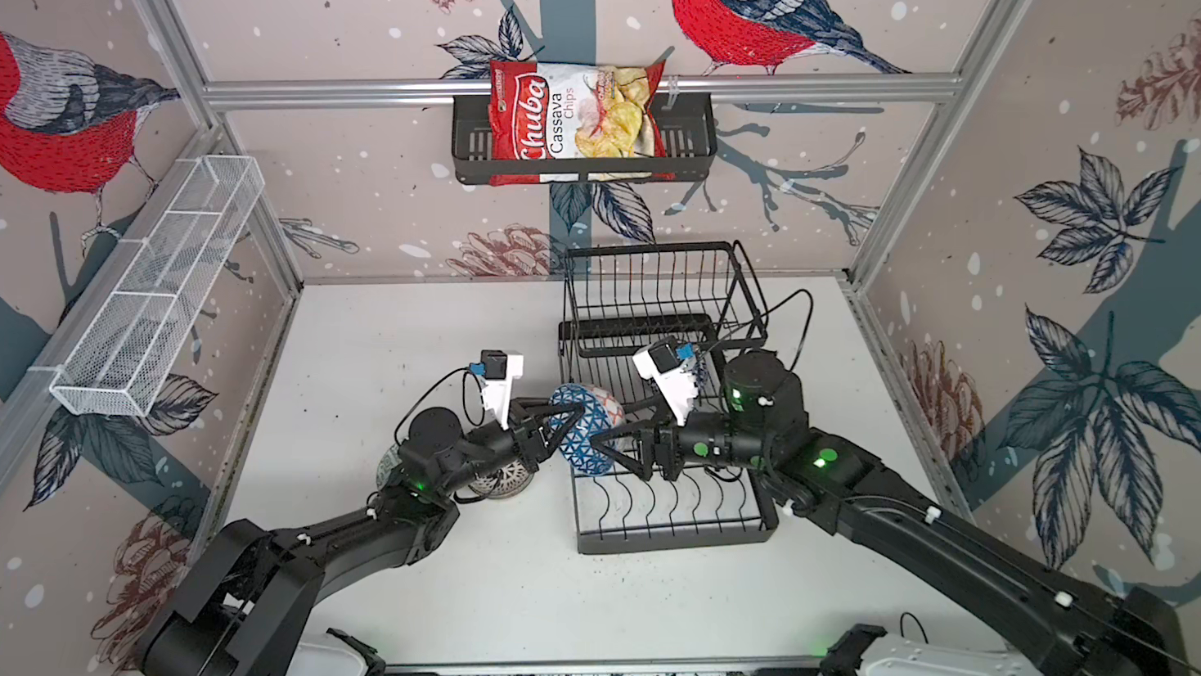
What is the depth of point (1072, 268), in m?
0.749
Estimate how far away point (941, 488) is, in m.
0.961
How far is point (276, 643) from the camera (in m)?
0.435
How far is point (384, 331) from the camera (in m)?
1.155
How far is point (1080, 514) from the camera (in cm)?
75.9
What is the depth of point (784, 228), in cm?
120.0
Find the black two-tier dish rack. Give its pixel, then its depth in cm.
(619, 509), 91.5 cm
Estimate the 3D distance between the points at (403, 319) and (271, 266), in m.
0.287
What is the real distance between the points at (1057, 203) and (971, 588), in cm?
58.4
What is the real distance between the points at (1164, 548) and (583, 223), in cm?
92.7
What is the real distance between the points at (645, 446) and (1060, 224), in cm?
62.9
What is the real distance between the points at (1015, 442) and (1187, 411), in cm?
24.9
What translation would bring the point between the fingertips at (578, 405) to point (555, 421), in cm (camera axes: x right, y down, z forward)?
-2.9, 2.2, 0.6
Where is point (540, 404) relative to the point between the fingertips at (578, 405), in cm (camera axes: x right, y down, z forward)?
-4.9, -0.2, -0.5
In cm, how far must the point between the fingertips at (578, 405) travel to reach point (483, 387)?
13.2
